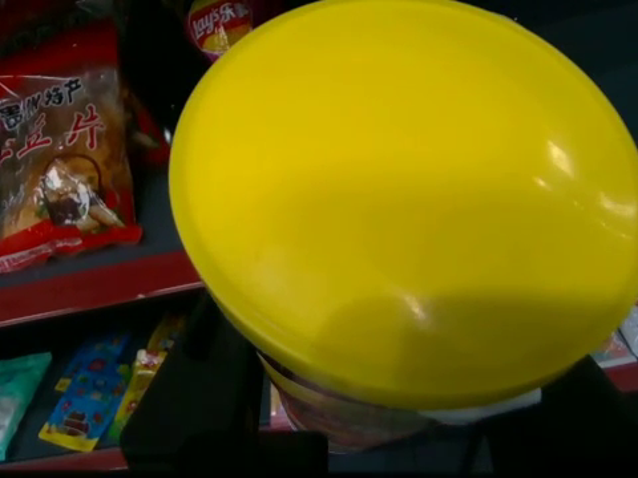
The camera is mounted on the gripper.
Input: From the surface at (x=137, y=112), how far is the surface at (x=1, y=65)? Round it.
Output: Around 15 cm
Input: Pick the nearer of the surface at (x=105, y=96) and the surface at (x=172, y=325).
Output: The surface at (x=105, y=96)
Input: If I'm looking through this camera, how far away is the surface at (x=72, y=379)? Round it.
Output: Around 89 cm
